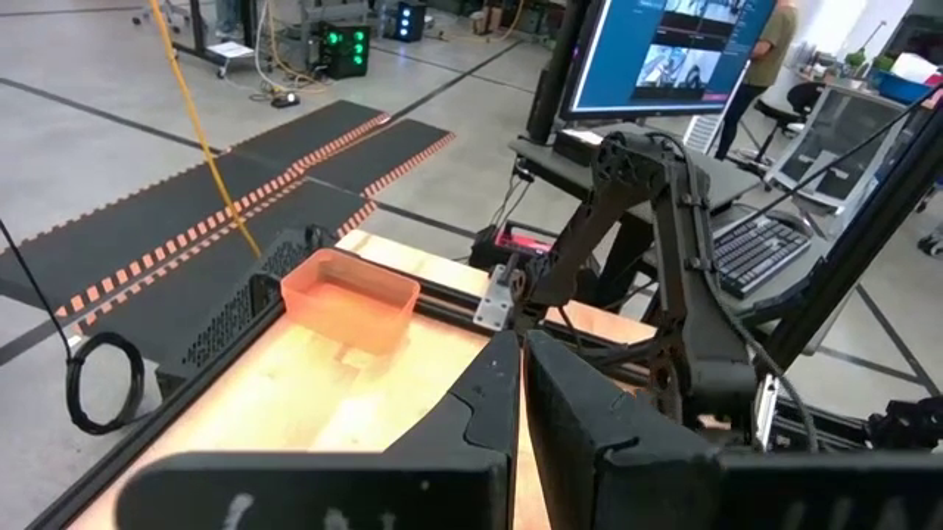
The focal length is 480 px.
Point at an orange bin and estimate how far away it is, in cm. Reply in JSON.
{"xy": [361, 315], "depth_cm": 69.0}
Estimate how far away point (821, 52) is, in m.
4.248
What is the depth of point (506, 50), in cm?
655.6
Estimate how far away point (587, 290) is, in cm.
111.8
